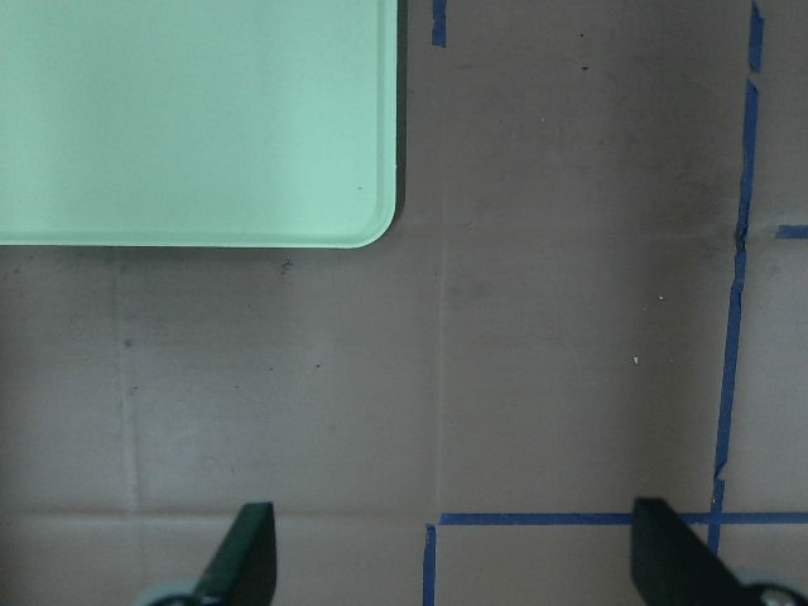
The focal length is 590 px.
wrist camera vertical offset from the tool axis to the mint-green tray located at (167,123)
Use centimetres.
16 up

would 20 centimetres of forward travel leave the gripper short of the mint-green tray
Yes

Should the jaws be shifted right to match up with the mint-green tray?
No

